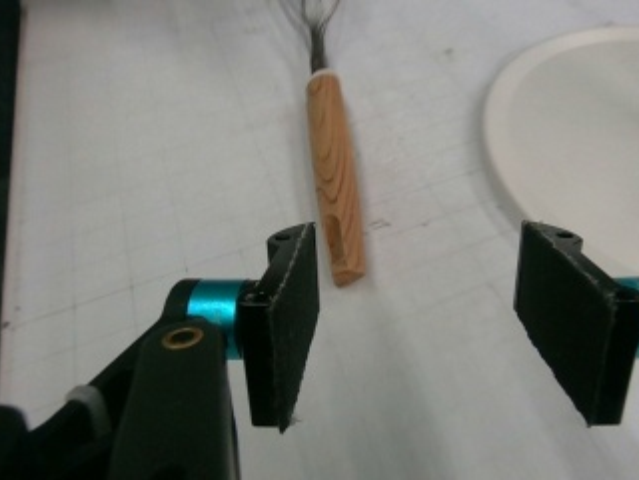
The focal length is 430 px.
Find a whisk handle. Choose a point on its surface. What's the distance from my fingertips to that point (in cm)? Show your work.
Where the fingertips would meet: at (406, 273), depth ≈ 11.2 cm
Whisk handle: at (330, 143), depth ≈ 20.8 cm
Forward = object depth - fingertip depth = 20.8 - 11.2 = 9.6 cm
Right of the fingertips ≈ -2.9 cm
Down from the fingertips ≈ -5.5 cm
Straight-line distance = sqrt(forward^2 + right^2 + down^2) = sqrt(9.6^2 + (-2.9)^2 + (-5.5)^2) = 11.4 cm
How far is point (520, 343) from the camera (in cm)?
16.7
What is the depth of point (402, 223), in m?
0.202
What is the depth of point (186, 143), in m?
0.239
